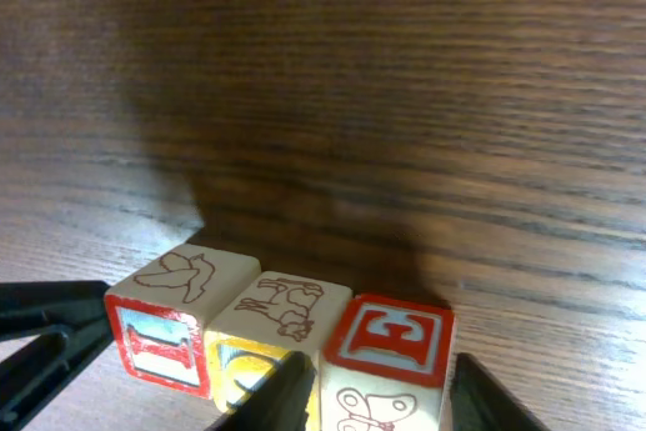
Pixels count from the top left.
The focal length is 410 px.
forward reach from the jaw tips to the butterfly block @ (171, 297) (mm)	14
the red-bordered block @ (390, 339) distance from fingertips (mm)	8
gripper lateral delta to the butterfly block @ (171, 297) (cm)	left by 5.3
